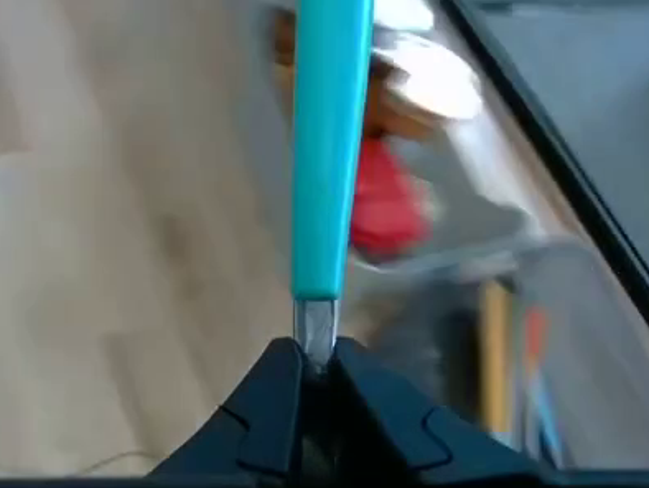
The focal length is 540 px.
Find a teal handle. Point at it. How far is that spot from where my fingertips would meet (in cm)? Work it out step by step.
Where the fingertips would meet: at (325, 369), depth: about 10.9 cm
Teal handle: at (328, 15), depth: about 9.2 cm
Forward = object depth - fingertip depth = 9.2 - 10.9 = -1.7 cm
Right of the fingertips: about -0.1 cm
Down from the fingertips: about -6.4 cm
Distance = sqrt(forward^2 + right^2 + down^2) = sqrt((-1.7)^2 + (-0.1)^2 + (-6.4)^2) = 6.6 cm
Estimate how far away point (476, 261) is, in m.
0.30
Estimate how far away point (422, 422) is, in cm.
7.0
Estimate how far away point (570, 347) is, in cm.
40.1
